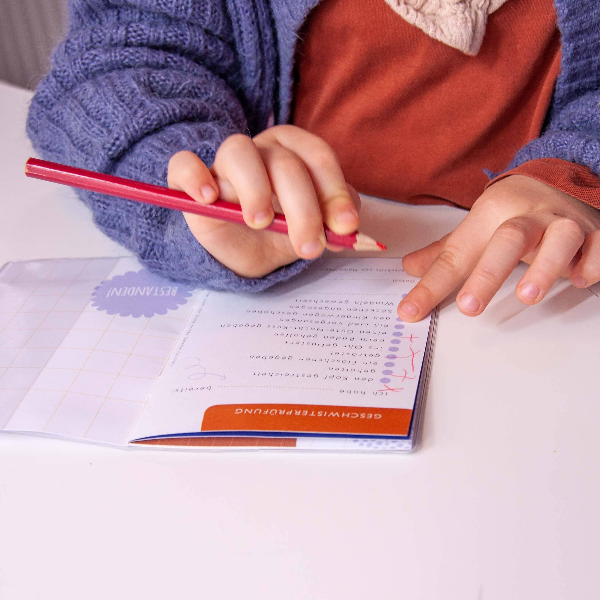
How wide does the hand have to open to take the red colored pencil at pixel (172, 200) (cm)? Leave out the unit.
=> 0.7
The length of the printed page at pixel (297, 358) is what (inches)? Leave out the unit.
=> 5.3
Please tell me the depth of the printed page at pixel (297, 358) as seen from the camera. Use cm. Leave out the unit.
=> 42.0
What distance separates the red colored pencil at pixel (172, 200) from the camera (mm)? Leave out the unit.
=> 416
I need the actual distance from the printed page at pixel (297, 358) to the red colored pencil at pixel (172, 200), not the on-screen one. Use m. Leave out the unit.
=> 0.094
